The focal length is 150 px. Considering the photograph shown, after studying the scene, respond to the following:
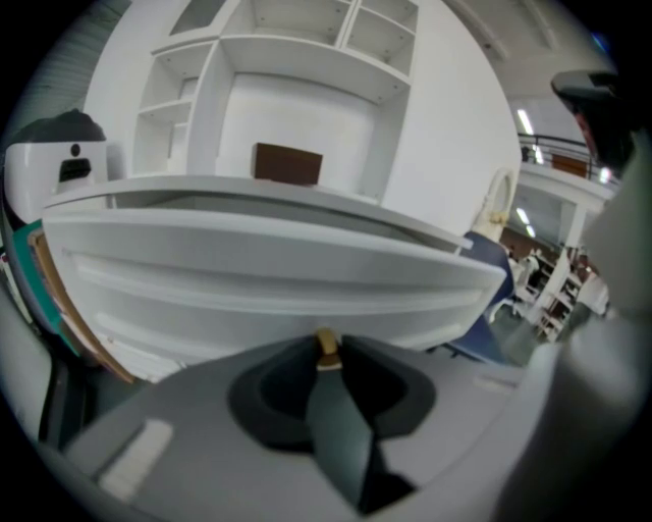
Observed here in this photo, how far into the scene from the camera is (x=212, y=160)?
18.32 inches

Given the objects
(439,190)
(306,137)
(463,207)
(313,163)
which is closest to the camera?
(313,163)

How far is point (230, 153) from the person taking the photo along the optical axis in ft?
1.676

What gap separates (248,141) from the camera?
1.662 feet

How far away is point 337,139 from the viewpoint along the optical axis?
0.581 metres

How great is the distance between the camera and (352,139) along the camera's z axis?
592 mm

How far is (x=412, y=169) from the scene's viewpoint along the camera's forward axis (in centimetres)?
70.6

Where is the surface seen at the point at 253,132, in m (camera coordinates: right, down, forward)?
(-0.309, -0.545, 0.493)

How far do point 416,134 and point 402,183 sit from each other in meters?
0.288

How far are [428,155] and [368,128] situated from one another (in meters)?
0.398

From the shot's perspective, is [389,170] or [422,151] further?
[422,151]

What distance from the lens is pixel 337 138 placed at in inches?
22.81

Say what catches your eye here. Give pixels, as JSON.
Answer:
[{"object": "small brass knob", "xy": [326, 347]}]

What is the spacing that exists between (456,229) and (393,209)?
0.711m

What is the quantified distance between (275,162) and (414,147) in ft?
2.473

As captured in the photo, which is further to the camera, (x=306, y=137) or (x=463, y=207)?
(x=463, y=207)

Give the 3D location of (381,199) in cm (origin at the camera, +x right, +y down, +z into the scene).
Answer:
(20.4, -23.5, 53.4)

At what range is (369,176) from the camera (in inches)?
24.34
